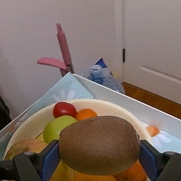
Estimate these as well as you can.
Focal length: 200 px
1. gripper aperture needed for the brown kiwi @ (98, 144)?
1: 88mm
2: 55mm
2
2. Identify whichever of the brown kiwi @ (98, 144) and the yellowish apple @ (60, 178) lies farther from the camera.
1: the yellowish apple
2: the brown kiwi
1
